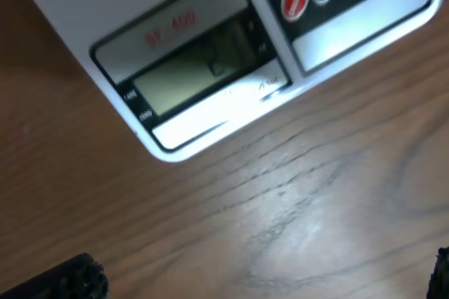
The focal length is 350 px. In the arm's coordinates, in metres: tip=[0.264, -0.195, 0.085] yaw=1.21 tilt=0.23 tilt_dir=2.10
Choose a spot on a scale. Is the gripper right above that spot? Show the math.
Scale: pixel (201, 40)
Going straight down, the gripper lands at: (243, 170)
Offset right in the image ~ -0.017 m
Offset up in the image ~ 0.065 m
Image right, in the arm's axes = (cos(yaw), sin(yaw)) = (cos(1.21), sin(1.21)) = (0.353, 0.936)
Image up, in the arm's axes = (-sin(yaw), cos(yaw)) = (-0.936, 0.353)
Move = offset right * image right + offset up * image up = -0.017 * (0.353, 0.936) + 0.065 * (-0.936, 0.353) = (-0.067, 0.007) m
New position = tip + move = (0.264, -0.195) + (-0.067, 0.007) = (0.197, -0.188) m
Distance to move = sqrt((-0.067)**2 + 0.007**2) = 0.067 m
Lined up (within 0.02 m)? 0.067 >= 0.02, so no
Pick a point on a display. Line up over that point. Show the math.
Display: pixel (214, 60)
Going straight down, the gripper lands at: (243, 170)
Offset right in the image ~ -0.013 m
Offset up in the image ~ 0.057 m
Image right, in the arm's axes = (cos(yaw), sin(yaw)) = (cos(1.21), sin(1.21)) = (0.353, 0.936)
Image up, in the arm's axes = (-sin(yaw), cos(yaw)) = (-0.936, 0.353)
Move = offset right * image right + offset up * image up = -0.013 * (0.353, 0.936) + 0.057 * (-0.936, 0.353) = (-0.058, 0.008) m
New position = tip + move = (0.264, -0.195) + (-0.058, 0.008) = (0.206, -0.187) m
Distance to move = sqrt((-0.058)**2 + 0.008**2) = 0.059 m
Already lined up (within 0.02 m)? 0.059 >= 0.02, so no
